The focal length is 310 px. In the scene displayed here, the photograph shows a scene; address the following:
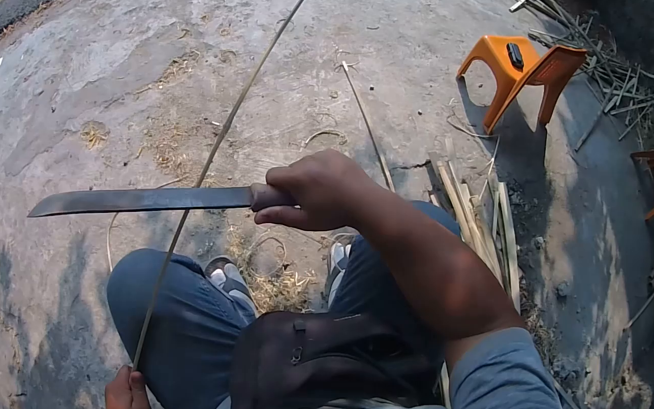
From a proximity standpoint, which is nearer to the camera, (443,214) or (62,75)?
(443,214)

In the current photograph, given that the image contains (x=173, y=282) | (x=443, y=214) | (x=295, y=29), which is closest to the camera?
(x=173, y=282)

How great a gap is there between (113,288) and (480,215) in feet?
2.900

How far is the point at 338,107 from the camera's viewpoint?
96.9cm

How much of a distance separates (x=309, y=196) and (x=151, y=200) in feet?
0.570

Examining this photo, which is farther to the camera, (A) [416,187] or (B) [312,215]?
(A) [416,187]

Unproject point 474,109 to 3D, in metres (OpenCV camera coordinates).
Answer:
(0.540, -0.337, 1.005)

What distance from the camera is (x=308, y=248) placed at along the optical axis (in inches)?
32.29

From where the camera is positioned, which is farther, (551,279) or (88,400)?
(551,279)

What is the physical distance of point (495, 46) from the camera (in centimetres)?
86.2

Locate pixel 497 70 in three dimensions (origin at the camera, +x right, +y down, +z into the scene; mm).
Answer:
(581, -433, 857)

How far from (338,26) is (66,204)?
114.8cm

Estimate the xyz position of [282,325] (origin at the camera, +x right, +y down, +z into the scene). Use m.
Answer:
(-0.046, 0.133, 0.324)

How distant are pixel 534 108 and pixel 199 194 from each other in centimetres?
124.0

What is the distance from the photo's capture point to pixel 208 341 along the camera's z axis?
14.86 inches

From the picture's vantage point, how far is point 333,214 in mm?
347

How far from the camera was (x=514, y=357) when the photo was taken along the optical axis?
0.254 meters

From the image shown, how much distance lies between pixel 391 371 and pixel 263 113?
82.9 centimetres

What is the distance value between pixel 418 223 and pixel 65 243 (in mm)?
970

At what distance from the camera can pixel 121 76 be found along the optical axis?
932mm

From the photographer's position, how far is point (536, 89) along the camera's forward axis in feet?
3.338

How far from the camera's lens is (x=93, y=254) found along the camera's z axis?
0.714 meters

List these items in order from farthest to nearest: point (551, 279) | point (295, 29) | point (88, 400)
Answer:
point (295, 29)
point (551, 279)
point (88, 400)
